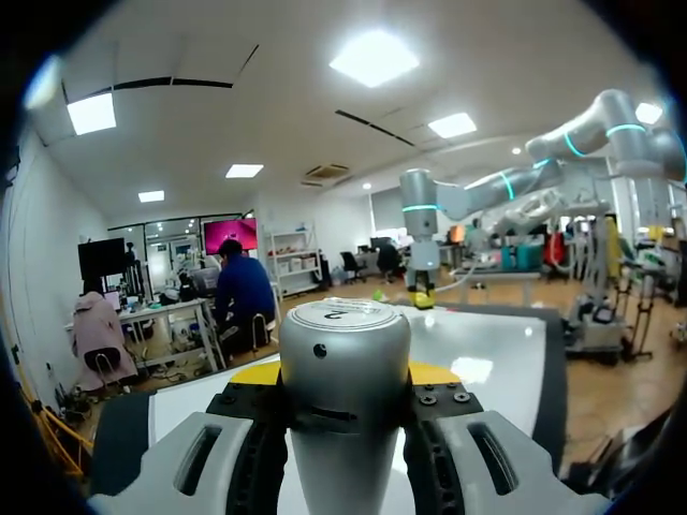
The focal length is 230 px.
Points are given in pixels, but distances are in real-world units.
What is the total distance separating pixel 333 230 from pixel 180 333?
14.335ft

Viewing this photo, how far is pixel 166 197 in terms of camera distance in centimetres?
360.1

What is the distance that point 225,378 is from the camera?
429 mm

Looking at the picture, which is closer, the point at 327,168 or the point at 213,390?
the point at 213,390

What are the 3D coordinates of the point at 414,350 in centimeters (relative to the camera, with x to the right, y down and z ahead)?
(15.9, 20.5, 51.0)

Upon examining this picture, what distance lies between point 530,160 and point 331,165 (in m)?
4.34

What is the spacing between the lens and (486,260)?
1519mm

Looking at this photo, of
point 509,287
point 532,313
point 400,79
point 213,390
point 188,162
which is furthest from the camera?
point 509,287

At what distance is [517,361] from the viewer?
34.7cm

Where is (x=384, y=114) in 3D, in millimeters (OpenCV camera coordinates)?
(448, -1911, 2382)

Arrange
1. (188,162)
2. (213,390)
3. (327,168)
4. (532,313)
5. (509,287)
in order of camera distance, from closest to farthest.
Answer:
1. (213,390)
2. (532,313)
3. (188,162)
4. (509,287)
5. (327,168)

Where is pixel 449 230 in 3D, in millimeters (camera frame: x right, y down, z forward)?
(2396, -856, 5045)

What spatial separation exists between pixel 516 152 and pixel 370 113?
311.2 cm

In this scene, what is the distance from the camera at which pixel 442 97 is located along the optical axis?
75.98 inches

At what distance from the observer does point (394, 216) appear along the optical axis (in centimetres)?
578.4

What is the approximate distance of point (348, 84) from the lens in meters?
1.72

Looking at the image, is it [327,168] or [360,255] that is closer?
[327,168]

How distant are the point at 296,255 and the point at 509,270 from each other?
462.7cm

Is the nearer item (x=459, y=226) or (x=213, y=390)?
(x=213, y=390)

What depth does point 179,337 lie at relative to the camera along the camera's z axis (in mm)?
2445

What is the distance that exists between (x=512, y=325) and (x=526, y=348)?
143 mm

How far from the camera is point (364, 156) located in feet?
12.56

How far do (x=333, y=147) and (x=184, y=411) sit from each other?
3706 millimetres
